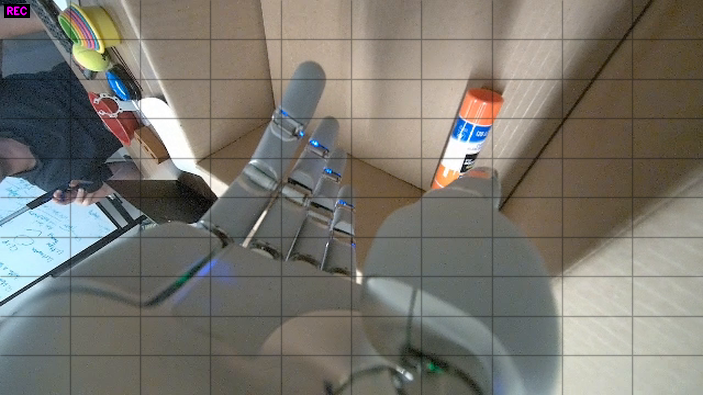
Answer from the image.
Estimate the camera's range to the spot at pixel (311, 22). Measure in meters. 0.240 metres.
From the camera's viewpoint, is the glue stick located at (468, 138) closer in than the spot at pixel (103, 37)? Yes.
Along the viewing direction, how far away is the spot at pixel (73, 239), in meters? 1.512 metres.
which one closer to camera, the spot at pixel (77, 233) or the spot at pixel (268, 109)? The spot at pixel (268, 109).
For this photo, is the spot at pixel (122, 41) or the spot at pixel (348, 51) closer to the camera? The spot at pixel (348, 51).
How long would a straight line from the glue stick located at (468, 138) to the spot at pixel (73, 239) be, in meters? 2.243 metres.
